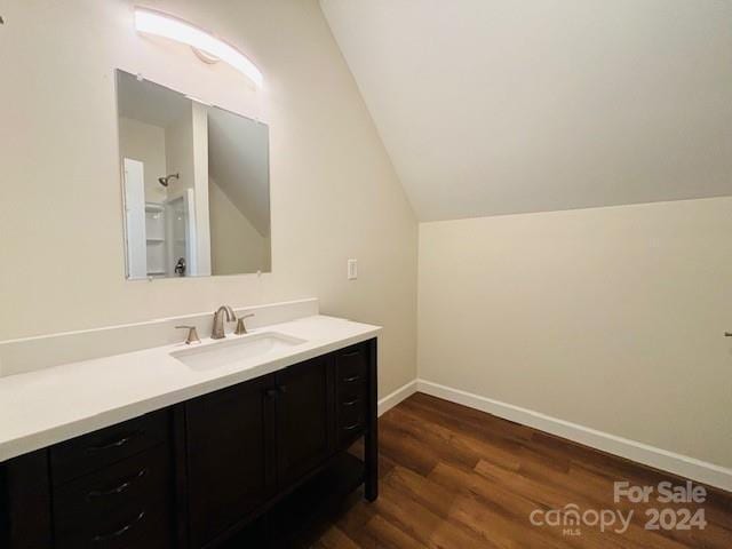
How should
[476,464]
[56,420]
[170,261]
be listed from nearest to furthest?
[56,420] < [170,261] < [476,464]

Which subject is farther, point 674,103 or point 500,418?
point 500,418

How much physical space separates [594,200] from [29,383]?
262 centimetres

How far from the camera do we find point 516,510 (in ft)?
4.74

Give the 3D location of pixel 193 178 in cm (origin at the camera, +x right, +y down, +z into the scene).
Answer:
(-75, -41, 134)

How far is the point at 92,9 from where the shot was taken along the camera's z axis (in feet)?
3.38

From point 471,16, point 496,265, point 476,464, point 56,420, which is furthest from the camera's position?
point 496,265

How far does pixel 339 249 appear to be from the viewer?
1950 millimetres

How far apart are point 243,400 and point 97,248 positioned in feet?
2.42

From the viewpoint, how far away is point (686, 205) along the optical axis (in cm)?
163

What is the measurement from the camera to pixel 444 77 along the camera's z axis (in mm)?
1739

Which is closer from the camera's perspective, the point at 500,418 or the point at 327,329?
the point at 327,329

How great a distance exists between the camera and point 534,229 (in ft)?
6.88

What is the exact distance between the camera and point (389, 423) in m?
2.21

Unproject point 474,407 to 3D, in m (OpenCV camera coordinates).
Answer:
(0.85, 1.04, 2.42)

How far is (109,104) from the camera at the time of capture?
1.08 m

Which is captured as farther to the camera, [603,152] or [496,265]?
[496,265]

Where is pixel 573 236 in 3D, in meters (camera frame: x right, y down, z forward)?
(1.32, -0.24, 1.96)

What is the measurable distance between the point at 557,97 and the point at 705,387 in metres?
1.70

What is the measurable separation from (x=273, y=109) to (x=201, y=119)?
38 cm

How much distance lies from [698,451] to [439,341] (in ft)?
5.04

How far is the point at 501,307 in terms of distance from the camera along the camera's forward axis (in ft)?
7.42

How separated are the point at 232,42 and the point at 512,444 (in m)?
2.69
